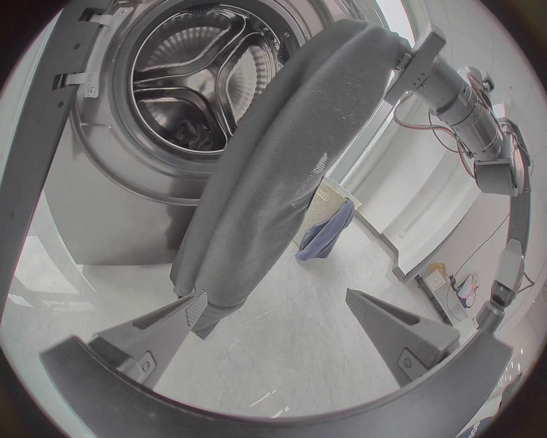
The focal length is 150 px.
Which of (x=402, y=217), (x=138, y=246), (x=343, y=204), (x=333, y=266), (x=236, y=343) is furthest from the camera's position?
(x=402, y=217)

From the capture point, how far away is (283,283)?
1.824ft

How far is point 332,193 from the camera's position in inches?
24.70

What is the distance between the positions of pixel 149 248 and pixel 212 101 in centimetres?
46.2

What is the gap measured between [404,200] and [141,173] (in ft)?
8.18

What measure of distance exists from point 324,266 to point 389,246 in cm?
199.1

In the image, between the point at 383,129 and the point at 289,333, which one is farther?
the point at 383,129

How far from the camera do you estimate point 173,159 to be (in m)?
0.21

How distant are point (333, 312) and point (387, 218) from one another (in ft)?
6.33

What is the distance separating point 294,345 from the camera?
14.62 inches

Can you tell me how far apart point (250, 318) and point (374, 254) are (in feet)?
5.23

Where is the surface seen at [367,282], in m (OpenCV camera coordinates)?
(0.668, 0.458, 0.890)

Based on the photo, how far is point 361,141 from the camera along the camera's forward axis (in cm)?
161.9

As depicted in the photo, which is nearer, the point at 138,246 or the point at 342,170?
the point at 138,246

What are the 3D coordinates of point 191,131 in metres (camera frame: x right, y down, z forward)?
(-0.198, -0.212, 0.300)

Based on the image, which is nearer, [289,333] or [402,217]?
[289,333]

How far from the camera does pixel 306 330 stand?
432 mm

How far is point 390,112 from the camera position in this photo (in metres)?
1.31

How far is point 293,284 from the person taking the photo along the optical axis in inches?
22.63

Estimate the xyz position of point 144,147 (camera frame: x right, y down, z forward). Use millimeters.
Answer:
(-195, -107, 167)

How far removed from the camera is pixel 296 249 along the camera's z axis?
2.529ft

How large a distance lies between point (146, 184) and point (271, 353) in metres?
0.50

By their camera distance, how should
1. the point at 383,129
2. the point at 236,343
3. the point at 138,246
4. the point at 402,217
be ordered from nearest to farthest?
1. the point at 138,246
2. the point at 236,343
3. the point at 383,129
4. the point at 402,217
